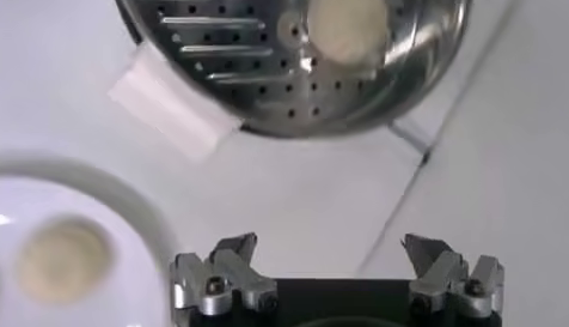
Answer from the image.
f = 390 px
Guess how far the surface at (283, 224) is from the lens. No need to be exact.
Answer:
Approximately 50 cm.
farther from camera: the surface at (69, 192) or the surface at (301, 158)?
Answer:
The surface at (301, 158).
Which object lies further away from the lens, the surface at (209, 316) or the surface at (515, 114)?
Answer:
The surface at (515, 114).
Taking depth into account, what's the distance between the surface at (87, 285) and the surface at (283, 224)? No need to be exact.
Answer:
Approximately 22 cm.
What is the distance between the surface at (515, 114) and the surface at (301, 158), measured point to point? No need to be exact.
Answer:
Approximately 35 cm.
Find the real distance, not the image one, between the surface at (101, 131) and the surface at (69, 192). No need to be exact.
Answer:
Approximately 7 cm.
How far is the surface at (101, 131) from me, looking through this camera? No need to be exact.
Answer:
Approximately 44 cm.
What depth does the camera see the surface at (87, 285) at? No need to be exact.
Answer:
Approximately 44 cm.
